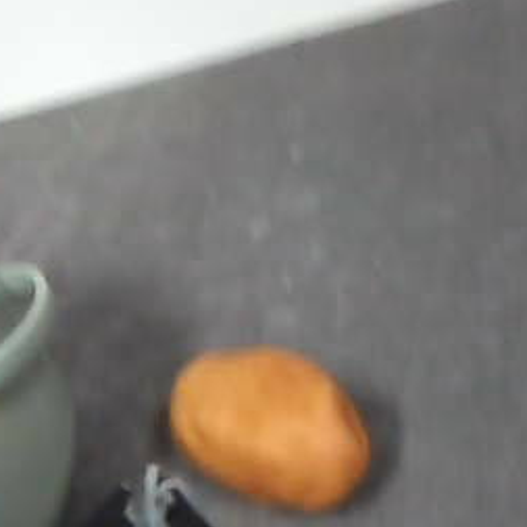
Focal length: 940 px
narrower than 36 millimetres, the potato at 273,428?
No

What depth would a depth sensor at the camera report for the potato at 273,428? A rough figure will do.
358 millimetres

